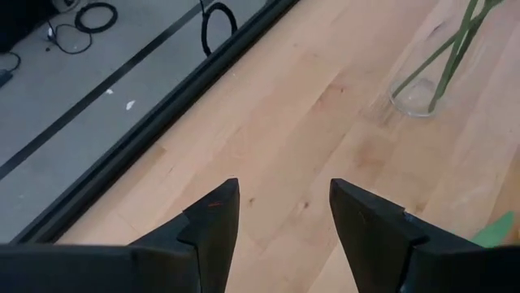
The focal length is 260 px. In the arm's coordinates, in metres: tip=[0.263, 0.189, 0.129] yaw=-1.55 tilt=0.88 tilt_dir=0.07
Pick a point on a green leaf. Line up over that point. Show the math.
Green leaf: at (491, 235)
Spot straight below the gripper: (284, 249)
Gap right in the picture ≈ 0.161 m
Gap up in the picture ≈ 0.006 m
Picture right, in the arm's axes = (cos(yaw), sin(yaw)) = (cos(-1.55), sin(-1.55)) = (0.021, -1.000)
Picture up, in the arm's axes = (-sin(yaw), cos(yaw)) = (1.000, 0.021)
Move = gap right × picture right + gap up × picture up = 0.161 × (0.021, -1.000) + 0.006 × (1.000, 0.021) = (0.009, -0.161) m
Goal = tip + move = (0.263, 0.189) + (0.009, -0.161) = (0.272, 0.028) m
Length of the move = √(0.009² + (-0.161)²) = 0.161 m
Lined up before the move (within 0.02 m)? 0.161 ≥ 0.02, so no
